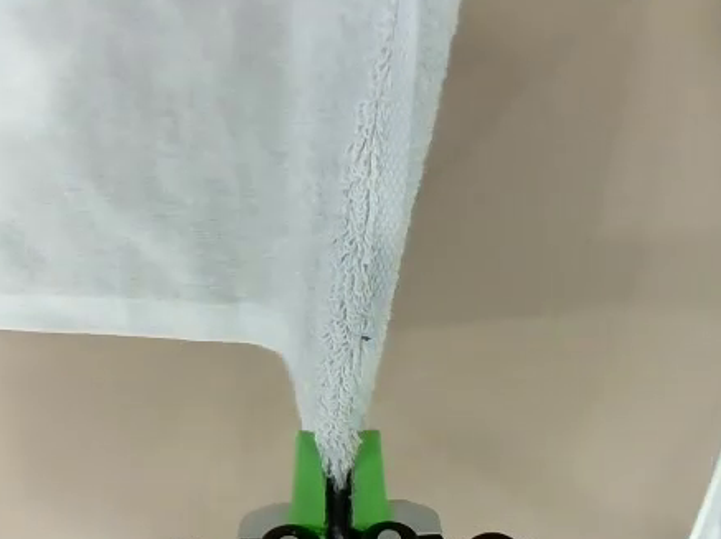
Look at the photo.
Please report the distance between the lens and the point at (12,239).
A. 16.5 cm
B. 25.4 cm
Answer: B.
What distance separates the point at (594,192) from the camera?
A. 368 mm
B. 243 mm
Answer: B.
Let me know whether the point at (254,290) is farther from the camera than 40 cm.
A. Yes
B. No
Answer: B.
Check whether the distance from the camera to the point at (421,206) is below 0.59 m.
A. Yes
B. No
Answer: A.
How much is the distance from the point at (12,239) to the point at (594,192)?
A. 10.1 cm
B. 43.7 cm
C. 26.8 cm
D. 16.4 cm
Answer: C.
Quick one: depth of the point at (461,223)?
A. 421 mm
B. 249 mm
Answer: B.
